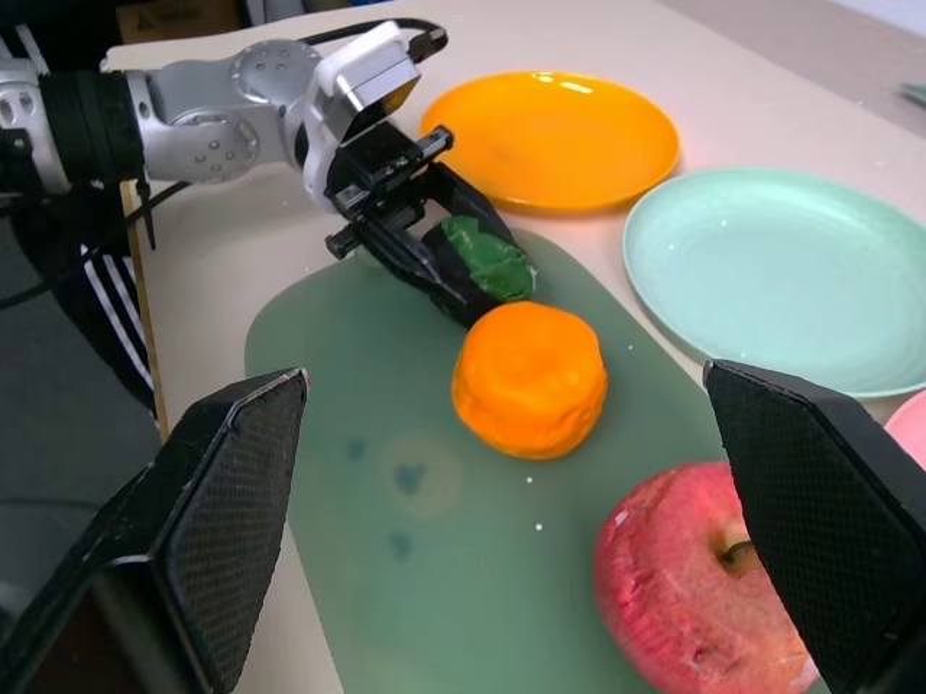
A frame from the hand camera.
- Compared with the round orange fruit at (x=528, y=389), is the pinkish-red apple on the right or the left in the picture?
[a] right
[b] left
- a
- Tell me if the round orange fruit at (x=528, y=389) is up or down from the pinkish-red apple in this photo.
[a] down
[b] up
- b
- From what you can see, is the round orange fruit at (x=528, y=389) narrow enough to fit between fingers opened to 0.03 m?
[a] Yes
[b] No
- b
